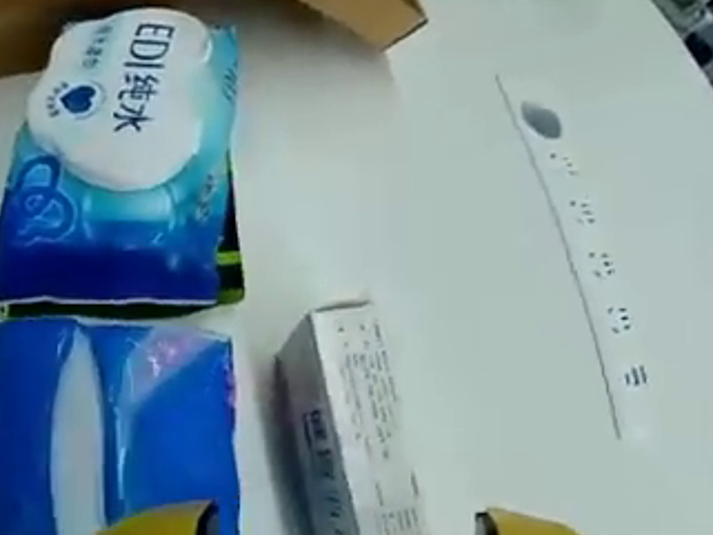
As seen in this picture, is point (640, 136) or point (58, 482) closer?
point (58, 482)

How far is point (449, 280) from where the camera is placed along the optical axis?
0.841 ft

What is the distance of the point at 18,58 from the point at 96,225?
170 mm

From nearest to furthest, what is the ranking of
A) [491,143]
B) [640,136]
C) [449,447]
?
[449,447], [491,143], [640,136]

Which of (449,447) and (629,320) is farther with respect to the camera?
(629,320)

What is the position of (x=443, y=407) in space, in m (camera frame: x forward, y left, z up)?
(0.225, -0.044, -0.070)

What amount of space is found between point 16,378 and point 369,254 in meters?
0.177

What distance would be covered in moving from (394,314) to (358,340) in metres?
0.082

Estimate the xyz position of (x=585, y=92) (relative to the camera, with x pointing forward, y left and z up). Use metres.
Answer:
(0.404, -0.226, 0.177)

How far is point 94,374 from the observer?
128 mm

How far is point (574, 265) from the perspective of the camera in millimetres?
297

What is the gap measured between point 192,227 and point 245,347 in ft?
0.210

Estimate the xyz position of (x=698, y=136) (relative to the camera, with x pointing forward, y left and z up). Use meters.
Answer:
(0.496, -0.463, 0.185)

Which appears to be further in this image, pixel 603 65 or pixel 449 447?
pixel 603 65

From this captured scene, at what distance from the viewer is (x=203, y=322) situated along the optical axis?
0.203 meters

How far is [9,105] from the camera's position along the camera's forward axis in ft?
0.689

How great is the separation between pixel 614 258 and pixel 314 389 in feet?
0.874

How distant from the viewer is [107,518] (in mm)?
109

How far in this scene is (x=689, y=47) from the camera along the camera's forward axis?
2636mm

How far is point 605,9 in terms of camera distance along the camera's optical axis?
55.3 cm

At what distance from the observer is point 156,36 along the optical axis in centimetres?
18.1

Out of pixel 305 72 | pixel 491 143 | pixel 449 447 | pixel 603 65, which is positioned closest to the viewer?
pixel 449 447

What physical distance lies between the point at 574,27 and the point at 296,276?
48.0 centimetres
